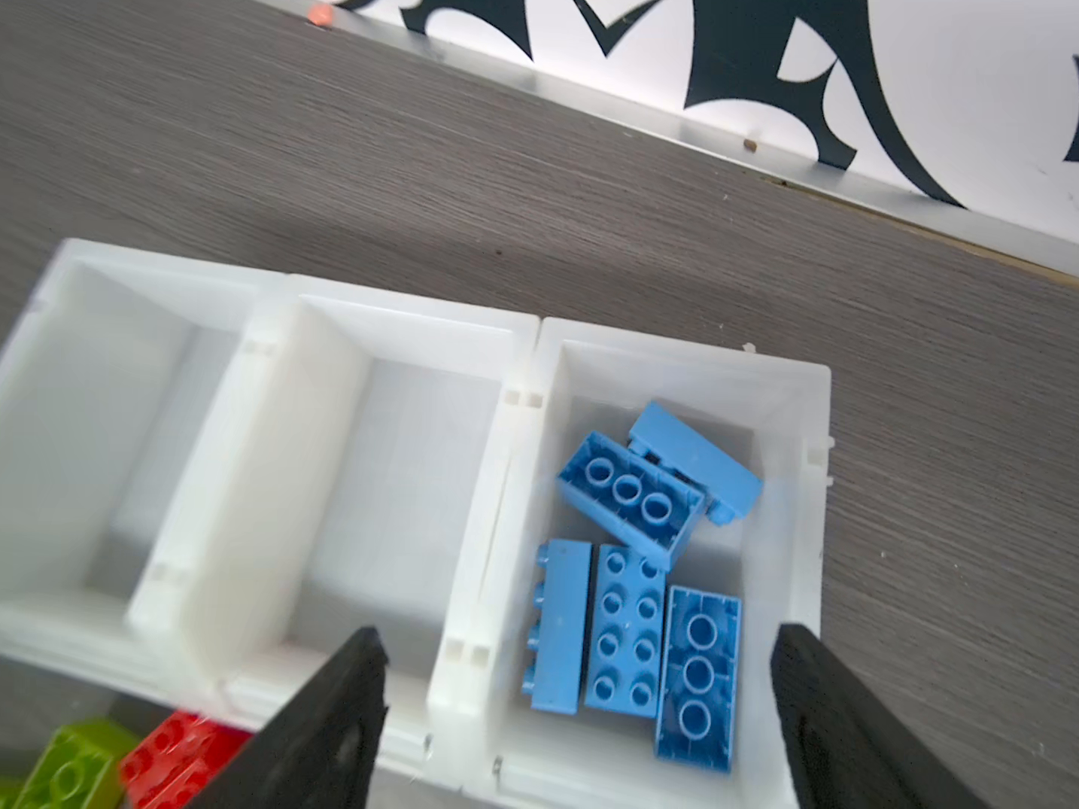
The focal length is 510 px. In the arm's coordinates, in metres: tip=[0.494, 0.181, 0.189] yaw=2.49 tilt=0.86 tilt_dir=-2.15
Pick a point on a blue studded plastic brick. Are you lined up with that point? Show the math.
Blue studded plastic brick: pixel (702, 618)
Spot straight below the gripper: (608, 610)
Gap right in the picture ~ 0.042 m
Gap up in the picture ~ -0.003 m
Picture right, in the arm's axes = (cos(yaw), sin(yaw)) = (cos(2.49), sin(2.49)) = (-0.795, 0.606)
Picture up, in the arm's axes = (-sin(yaw), cos(yaw)) = (-0.606, -0.795)
Move = gap right * picture right + gap up * picture up = 0.042 * (-0.795, 0.606) + (-0.003) * (-0.606, -0.795) = (-0.032, 0.028) m
Target = tip + move = (0.494, 0.181) + (-0.032, 0.028) = (0.462, 0.209) m
Distance to move = sqrt((-0.032)**2 + 0.028**2) = 0.043 m
Lined up (within 0.02 m)? 0.043 >= 0.02, so no
